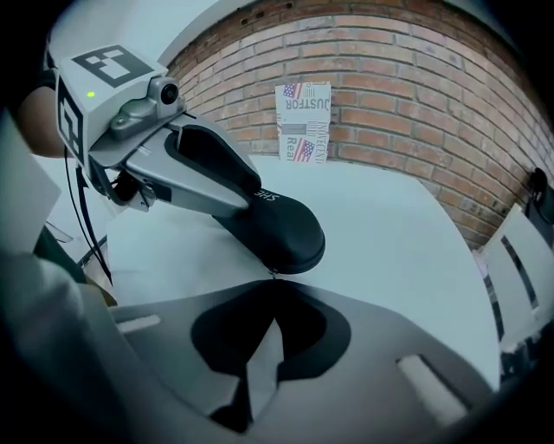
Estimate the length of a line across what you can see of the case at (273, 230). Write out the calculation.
Actual size: about 6.3 cm
Edges: (253, 253), (299, 202)
Size in pixels = sqrt((299 - 253)^2 + (253 - 202)^2) = 69 px
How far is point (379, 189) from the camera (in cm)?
26.1
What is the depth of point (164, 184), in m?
0.060
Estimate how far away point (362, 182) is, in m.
0.291
